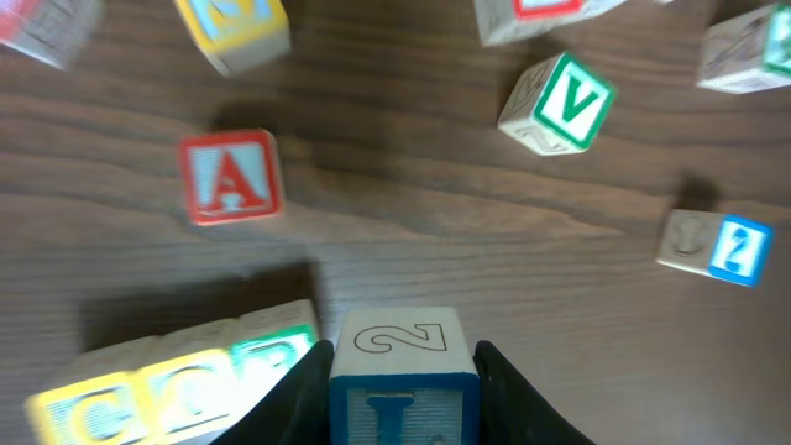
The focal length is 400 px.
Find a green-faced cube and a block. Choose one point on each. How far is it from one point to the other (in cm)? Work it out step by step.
Green-faced cube: at (745, 61), depth ≈ 18.6 cm
Block: at (404, 385), depth ≈ 7.4 cm
Offset in the image plane ≈ 19.3 cm
Depth offset = 18.6 − 7.4 = 11.2 cm
Straight-line distance = √(offset in the image plane² + depth offset²) = √(19.3² + 11.2²) = 22.3 cm
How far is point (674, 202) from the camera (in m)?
0.214
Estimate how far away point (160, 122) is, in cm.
15.3
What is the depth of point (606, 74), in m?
0.196
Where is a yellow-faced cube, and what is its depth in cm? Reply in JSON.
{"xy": [188, 378], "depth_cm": 13.8}
